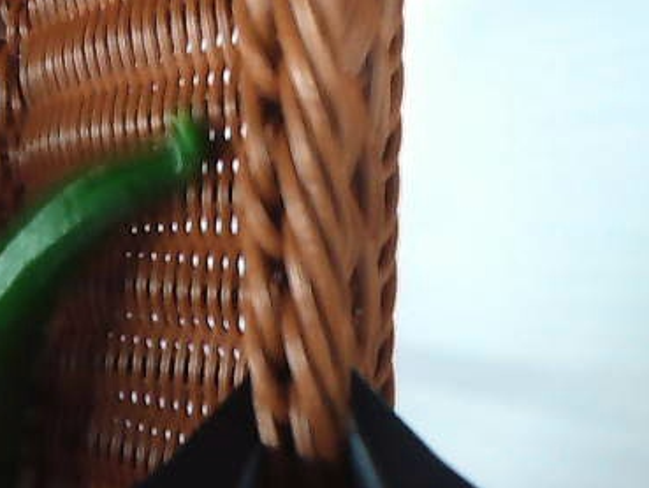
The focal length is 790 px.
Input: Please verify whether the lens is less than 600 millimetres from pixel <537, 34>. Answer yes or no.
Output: Yes.
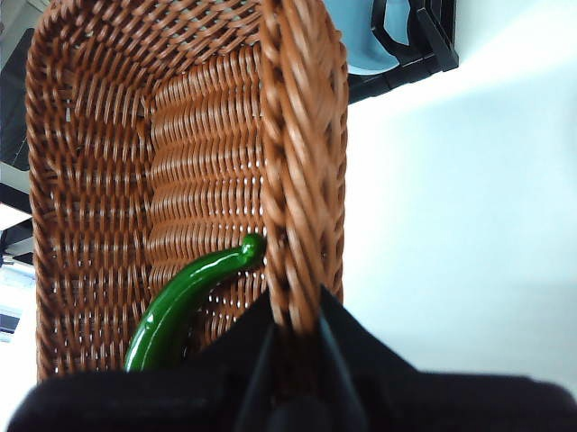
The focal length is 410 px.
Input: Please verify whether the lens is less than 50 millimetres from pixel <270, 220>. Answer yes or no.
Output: No.
